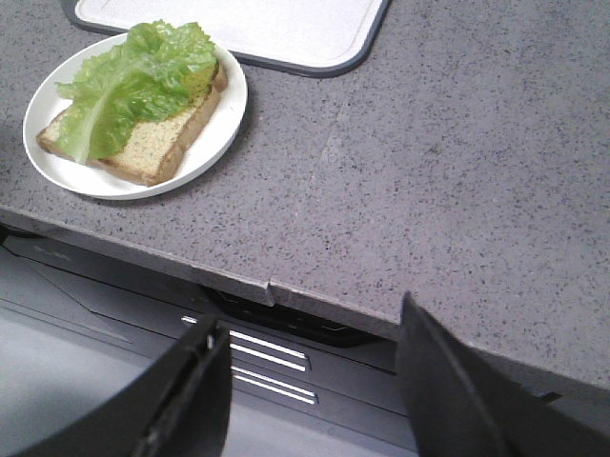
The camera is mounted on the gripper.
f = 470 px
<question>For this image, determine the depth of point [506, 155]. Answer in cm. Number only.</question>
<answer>36.3</answer>
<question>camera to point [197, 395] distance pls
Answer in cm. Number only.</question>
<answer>8.9</answer>
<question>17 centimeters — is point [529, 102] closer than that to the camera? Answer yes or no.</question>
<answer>No</answer>
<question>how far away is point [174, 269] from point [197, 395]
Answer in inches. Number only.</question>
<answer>10.6</answer>
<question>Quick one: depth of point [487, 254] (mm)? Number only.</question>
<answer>321</answer>
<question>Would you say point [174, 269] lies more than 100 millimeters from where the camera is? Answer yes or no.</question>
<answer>Yes</answer>
